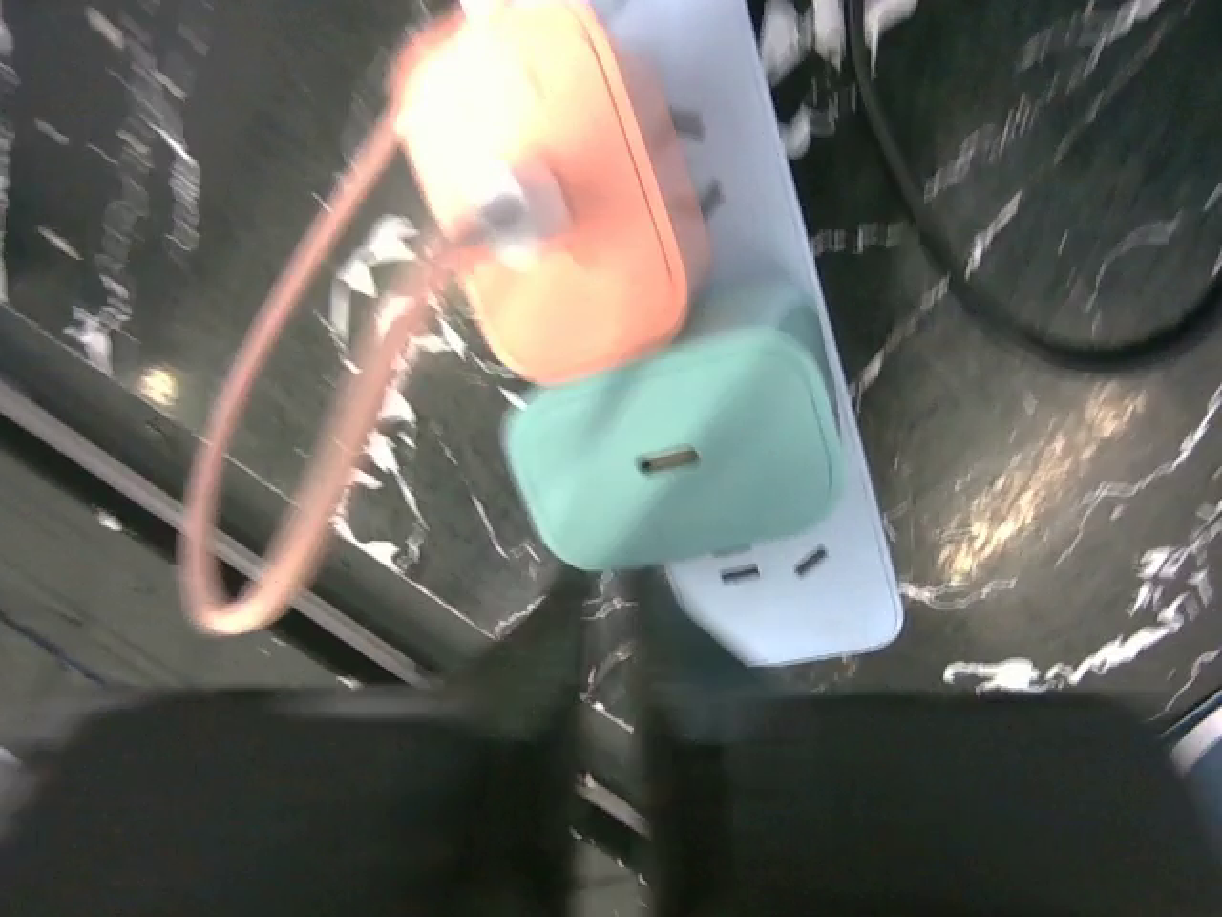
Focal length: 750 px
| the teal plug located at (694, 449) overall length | 1.7 in |
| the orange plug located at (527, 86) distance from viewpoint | 3.3 in |
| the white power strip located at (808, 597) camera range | 5.8 in |
